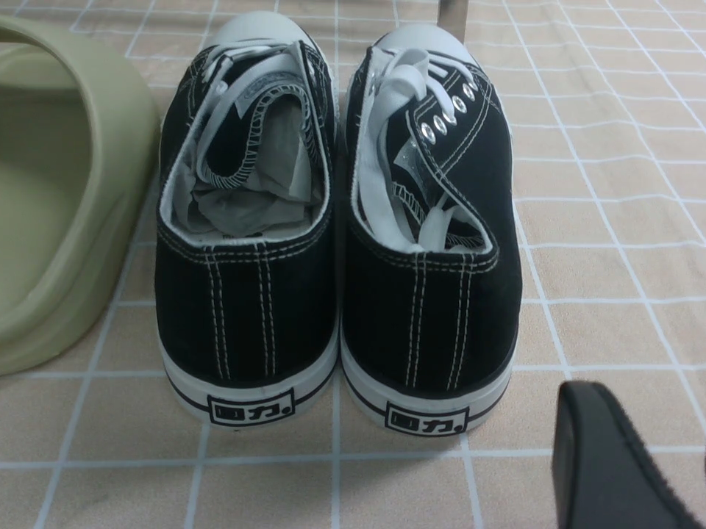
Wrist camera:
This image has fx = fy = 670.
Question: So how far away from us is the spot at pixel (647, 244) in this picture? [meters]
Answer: About 0.339 meters.

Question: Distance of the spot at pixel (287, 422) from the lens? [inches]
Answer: About 10.1 inches.

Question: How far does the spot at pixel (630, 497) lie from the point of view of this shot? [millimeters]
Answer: About 78 millimeters.

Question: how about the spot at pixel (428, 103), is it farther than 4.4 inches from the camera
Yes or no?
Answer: Yes.

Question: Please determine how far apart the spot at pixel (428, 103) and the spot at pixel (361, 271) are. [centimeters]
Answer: About 6.9 centimeters.

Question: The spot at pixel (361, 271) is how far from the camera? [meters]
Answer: About 0.214 meters.

